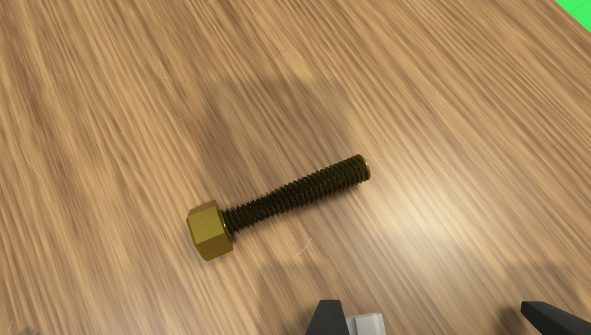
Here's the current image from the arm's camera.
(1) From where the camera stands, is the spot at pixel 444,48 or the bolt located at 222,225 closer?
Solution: the bolt located at 222,225
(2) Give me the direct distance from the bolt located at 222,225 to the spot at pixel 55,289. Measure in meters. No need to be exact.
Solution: 0.06 metres
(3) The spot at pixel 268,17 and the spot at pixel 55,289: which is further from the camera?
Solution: the spot at pixel 268,17
